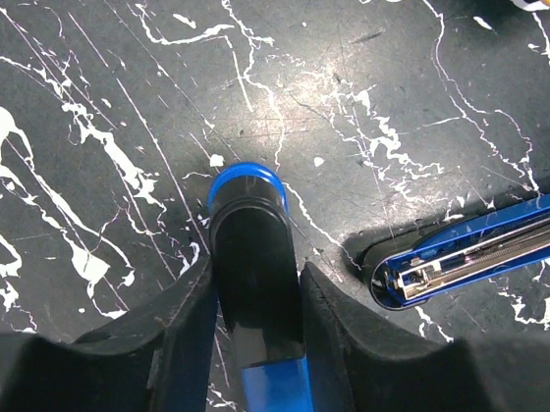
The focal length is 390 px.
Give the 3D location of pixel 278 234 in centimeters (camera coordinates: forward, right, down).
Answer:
(12.6, 0.1, 1.0)

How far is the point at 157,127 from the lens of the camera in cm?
17.9

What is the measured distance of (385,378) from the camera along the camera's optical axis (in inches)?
1.91

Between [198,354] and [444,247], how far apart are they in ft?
0.40

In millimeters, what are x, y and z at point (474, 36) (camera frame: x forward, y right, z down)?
(189, 96, -81)

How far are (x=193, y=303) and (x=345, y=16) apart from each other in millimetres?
152

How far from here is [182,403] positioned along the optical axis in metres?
0.08

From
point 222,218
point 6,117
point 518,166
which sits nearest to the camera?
point 222,218

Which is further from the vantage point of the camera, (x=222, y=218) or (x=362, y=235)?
(x=362, y=235)

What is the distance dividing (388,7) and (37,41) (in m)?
0.16

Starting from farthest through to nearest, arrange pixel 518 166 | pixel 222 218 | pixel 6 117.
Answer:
pixel 518 166
pixel 6 117
pixel 222 218

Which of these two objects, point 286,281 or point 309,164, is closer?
point 286,281

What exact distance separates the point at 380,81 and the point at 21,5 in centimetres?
16.7

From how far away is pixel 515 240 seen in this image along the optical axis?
0.17m

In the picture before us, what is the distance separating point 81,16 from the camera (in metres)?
0.17

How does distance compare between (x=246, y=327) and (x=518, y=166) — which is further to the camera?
(x=518, y=166)

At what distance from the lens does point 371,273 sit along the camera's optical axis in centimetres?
17.1

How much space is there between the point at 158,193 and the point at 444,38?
0.15 metres

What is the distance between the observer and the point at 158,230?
0.18m

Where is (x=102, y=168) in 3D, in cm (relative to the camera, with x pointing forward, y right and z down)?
(17.9, -8.1, -1.8)

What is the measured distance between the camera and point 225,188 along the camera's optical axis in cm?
14.1

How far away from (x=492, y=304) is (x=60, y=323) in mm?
222

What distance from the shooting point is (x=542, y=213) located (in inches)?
6.88
